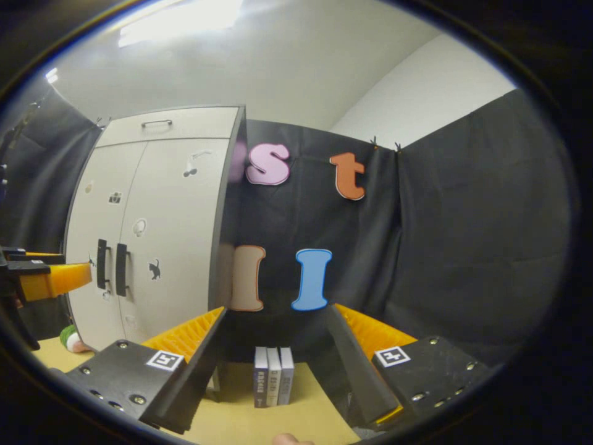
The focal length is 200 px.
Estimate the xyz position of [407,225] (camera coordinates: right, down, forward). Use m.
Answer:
(0.501, 0.011, 0.790)

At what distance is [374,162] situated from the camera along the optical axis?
0.901 m

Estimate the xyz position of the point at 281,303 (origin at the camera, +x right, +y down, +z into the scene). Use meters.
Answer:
(-0.051, 0.363, 0.716)

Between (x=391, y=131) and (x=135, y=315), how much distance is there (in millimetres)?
1536

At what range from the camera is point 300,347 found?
0.694 metres

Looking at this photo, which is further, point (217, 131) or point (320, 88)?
point (320, 88)

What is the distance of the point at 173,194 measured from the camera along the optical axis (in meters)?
0.392

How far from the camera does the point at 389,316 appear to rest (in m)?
0.719

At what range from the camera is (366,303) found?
0.752 metres

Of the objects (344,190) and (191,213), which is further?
(344,190)

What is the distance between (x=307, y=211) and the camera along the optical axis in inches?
30.90

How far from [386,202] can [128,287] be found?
101.1 centimetres

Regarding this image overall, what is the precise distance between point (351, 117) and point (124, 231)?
1.828m

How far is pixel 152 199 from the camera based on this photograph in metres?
0.380

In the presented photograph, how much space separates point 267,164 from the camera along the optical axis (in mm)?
792

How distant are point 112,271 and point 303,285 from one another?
663mm

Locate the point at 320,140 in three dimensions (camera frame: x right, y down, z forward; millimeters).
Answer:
(128, -456, 893)

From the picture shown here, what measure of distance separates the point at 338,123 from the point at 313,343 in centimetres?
197.5

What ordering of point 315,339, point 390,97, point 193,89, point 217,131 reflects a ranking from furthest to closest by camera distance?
point 193,89, point 390,97, point 315,339, point 217,131

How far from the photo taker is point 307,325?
71.7 centimetres

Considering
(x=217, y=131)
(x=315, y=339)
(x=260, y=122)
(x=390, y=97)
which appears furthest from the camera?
(x=390, y=97)

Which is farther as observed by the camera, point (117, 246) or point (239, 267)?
point (239, 267)

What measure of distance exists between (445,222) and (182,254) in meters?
0.870
